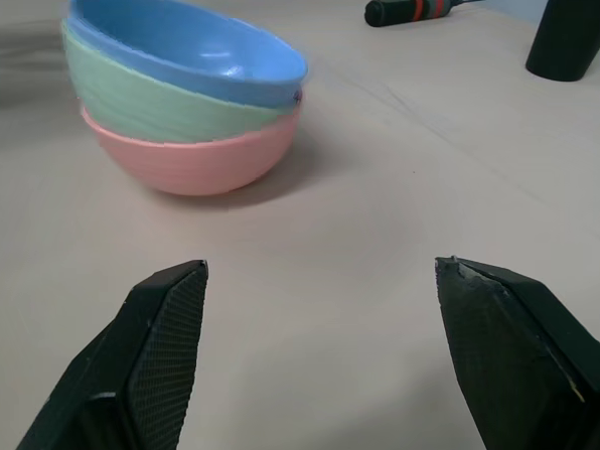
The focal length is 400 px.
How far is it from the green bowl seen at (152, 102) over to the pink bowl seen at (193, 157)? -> 0.033 m.
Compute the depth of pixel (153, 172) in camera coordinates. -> 0.211 m.
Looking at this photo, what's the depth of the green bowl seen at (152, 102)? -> 0.183 m.
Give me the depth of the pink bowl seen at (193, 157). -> 0.201 m.
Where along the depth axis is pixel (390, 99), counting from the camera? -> 0.383 m.
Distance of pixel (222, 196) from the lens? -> 0.257 m.
